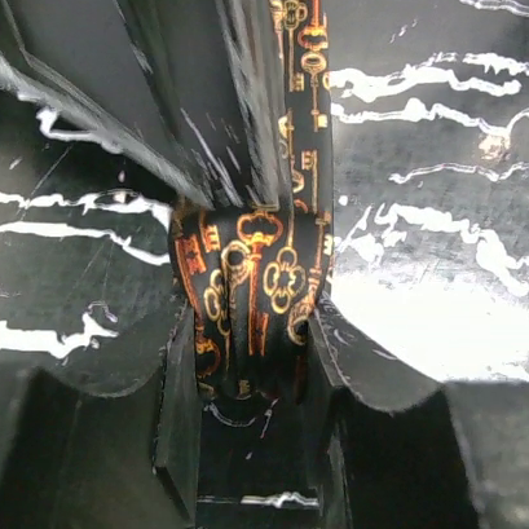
Q: Should you shift left or right to be lined up with the strap at <298, 105>?
A: right
Q: how far is the strap at <298, 105> in front of gripper along the direction its pointing
(Unit: centimetres)
A: 2.8
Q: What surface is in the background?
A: It is a glossy black surface with white marble-like veins.
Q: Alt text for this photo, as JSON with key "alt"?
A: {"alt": "Gripper jaws around a black fabric band printed with orange and gold keys"}
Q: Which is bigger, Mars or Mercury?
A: Mars
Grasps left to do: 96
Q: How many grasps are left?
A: There are 96 grasps left.
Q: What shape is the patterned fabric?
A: A long, narrow band
